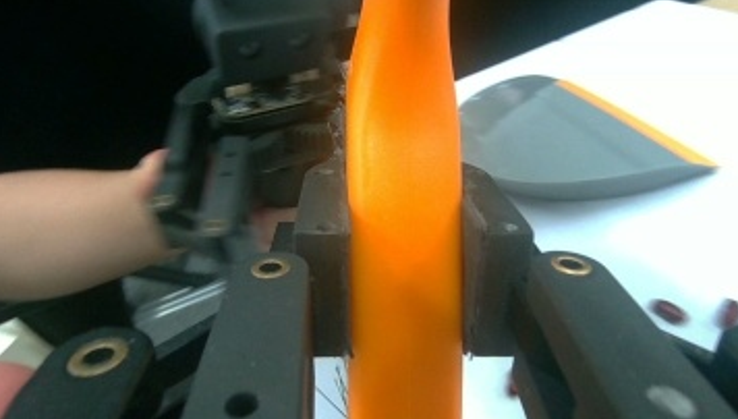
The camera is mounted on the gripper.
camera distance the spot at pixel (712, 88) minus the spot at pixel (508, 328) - 281 mm
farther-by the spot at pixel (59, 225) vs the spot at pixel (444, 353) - 234 mm
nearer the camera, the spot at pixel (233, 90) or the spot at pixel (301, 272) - The spot at pixel (301, 272)
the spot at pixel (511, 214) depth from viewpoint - 82 mm
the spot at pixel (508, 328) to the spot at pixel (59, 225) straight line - 343 mm
